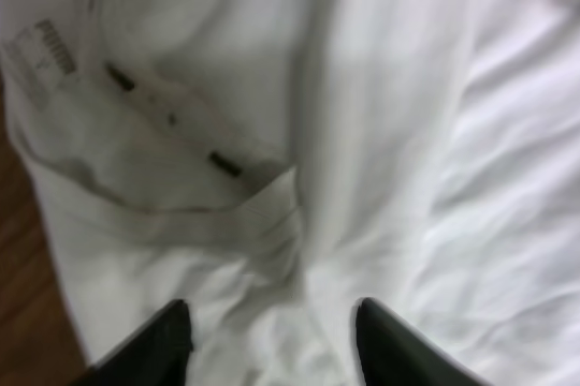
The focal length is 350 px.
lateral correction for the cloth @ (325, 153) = right
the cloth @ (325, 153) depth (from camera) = 143 mm
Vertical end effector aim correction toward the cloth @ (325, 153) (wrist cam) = up
